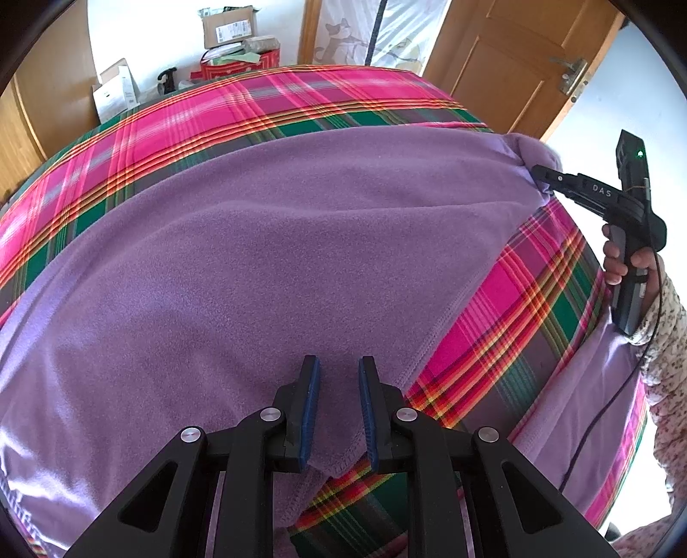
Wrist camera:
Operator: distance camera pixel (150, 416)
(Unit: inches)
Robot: Maybe 3.8 inches.
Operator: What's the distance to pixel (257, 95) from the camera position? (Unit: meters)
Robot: 0.229 meters or so.
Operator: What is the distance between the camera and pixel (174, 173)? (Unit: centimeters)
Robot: About 16.4 centimeters from the camera.
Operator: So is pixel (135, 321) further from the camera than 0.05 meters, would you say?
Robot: yes
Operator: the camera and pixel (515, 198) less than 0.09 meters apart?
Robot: no
